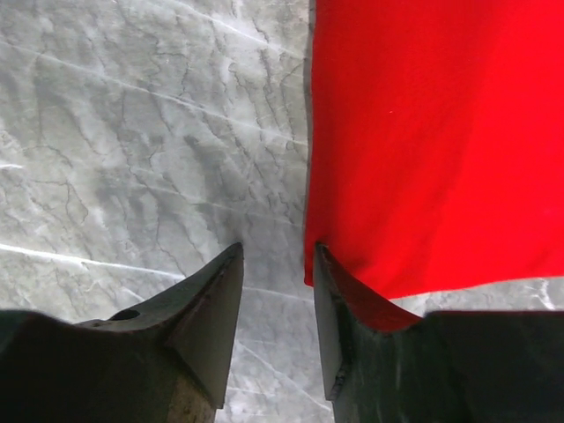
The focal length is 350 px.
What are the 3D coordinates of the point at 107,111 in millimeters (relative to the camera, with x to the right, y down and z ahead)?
(-63, -34, 119)

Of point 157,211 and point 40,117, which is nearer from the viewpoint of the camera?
point 40,117

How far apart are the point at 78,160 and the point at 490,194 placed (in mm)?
166

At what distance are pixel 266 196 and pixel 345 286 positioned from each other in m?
0.06

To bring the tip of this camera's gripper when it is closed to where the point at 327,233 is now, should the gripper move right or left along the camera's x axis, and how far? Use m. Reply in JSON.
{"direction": "right", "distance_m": 0.022}

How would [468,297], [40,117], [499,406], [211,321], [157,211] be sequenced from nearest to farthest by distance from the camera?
[499,406] < [211,321] < [40,117] < [157,211] < [468,297]

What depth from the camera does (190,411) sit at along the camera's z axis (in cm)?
7.9

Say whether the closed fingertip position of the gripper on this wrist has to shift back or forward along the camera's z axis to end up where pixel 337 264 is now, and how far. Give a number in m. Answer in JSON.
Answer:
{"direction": "back", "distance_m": 0.030}

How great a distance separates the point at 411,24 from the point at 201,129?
8.0cm

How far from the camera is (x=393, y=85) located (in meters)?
0.12

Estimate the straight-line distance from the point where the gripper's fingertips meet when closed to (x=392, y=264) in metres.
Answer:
0.06

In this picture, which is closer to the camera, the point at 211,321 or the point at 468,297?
the point at 211,321

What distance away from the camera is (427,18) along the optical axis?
0.366 ft

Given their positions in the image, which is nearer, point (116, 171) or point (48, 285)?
point (116, 171)

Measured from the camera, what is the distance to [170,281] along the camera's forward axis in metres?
0.16

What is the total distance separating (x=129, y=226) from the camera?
14.1 cm

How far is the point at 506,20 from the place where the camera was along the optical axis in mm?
114

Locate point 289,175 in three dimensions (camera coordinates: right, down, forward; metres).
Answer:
(0.000, -0.013, 0.138)

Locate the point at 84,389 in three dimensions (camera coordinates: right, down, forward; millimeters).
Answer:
(-26, 23, 43)

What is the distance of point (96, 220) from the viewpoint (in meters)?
0.14

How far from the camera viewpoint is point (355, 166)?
0.441 ft

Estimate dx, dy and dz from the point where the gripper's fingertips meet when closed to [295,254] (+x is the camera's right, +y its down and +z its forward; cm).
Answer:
(0.8, 0.2, 0.8)

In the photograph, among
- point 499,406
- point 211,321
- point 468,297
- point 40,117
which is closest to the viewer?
point 499,406

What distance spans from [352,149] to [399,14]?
1.83 inches

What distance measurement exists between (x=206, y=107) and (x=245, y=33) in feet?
0.09

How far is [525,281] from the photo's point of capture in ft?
0.60

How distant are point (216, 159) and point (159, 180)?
0.02m
